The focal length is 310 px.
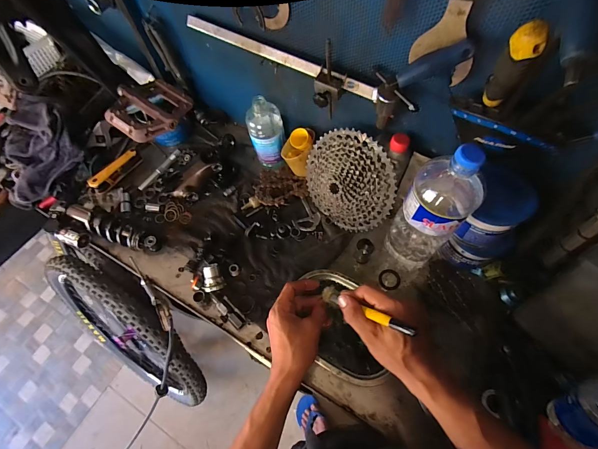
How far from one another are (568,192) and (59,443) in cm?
182.3

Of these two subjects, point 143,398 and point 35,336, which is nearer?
point 143,398

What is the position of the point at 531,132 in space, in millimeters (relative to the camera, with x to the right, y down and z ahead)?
(288, -114, 377)

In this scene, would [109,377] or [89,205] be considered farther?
[109,377]

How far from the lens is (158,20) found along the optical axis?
62.0 centimetres

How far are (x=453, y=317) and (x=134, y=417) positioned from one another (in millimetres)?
1322

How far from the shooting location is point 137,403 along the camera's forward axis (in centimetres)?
125.8

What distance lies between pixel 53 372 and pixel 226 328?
4.312 ft

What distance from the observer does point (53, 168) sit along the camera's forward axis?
69.7 cm

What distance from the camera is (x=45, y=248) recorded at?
162.0 cm

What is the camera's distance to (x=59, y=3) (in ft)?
1.22

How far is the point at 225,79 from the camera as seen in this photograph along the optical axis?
66.6cm

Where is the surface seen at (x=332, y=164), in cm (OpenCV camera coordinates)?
(6.4, -11.2, 57.5)

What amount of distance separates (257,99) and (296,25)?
0.15m

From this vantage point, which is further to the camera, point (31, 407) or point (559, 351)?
point (31, 407)

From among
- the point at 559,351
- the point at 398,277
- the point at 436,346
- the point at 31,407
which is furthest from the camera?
the point at 31,407

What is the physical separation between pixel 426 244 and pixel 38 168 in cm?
83.6

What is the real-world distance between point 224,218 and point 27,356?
1392mm

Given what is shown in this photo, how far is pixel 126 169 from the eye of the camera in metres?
0.74

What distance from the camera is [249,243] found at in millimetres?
634

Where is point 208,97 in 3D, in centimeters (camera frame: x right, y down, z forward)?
(-21.8, -30.6, 74.5)

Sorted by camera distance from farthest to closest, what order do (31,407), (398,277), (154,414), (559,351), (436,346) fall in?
(31,407) → (154,414) → (398,277) → (436,346) → (559,351)

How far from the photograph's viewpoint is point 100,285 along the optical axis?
0.84 meters
